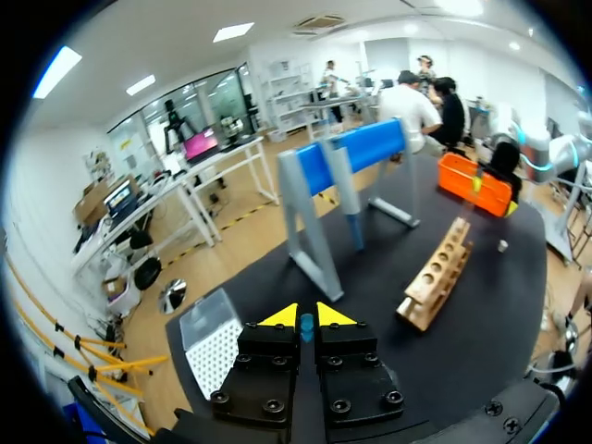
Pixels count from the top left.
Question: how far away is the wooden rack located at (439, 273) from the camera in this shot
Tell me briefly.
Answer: Looks like 0.27 meters.

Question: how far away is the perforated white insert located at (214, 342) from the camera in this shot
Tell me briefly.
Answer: Looks like 0.27 meters.

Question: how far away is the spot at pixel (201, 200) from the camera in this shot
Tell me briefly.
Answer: Looks like 2.65 meters.

